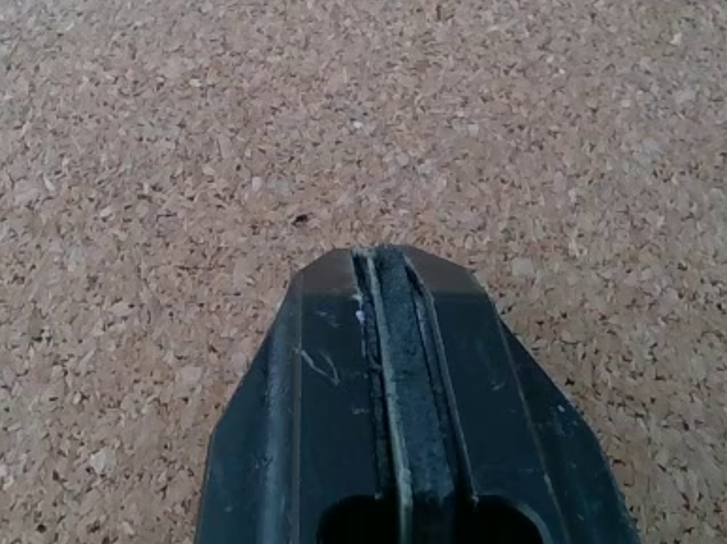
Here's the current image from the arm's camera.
How much is the distance from pixel column 441, row 191 to pixel column 202, row 112 in centimetres?
The distance separating pixel column 441, row 191 and pixel column 202, row 112 is roughly 4.4 cm.
How far off is pixel column 597, row 358 from pixel column 307, row 104 in centimetres?
The direct distance between pixel column 307, row 104 and pixel column 597, row 358 works out to 6.3 cm.
How far away from the viewer does pixel column 307, row 104 sit in centimetres?
The z-distance from the camera to pixel column 307, row 104 is 12.9 cm.
Tell me if pixel column 253, row 87 is nearer to the camera than 6.8 cm. Reply YES or NO.
NO
Depth estimate for pixel column 202, row 112, please. Answer in centimetres.
The camera is separated from pixel column 202, row 112 by 12.7 cm.
Could you check which is nearer to the camera, pixel column 12, row 313 or pixel column 215, row 78?
Comparing pixel column 12, row 313 with pixel column 215, row 78, the nearer to the camera is pixel column 12, row 313.
Along the viewing direction, how far away is pixel column 441, row 191 in centimetres?
Pixel column 441, row 191 appears at a camera distance of 12.1 cm.
what's the real distance pixel column 215, row 78 to pixel column 253, row 87
Answer in centimetres.
Pixel column 215, row 78 and pixel column 253, row 87 sit about 0.7 cm from each other.
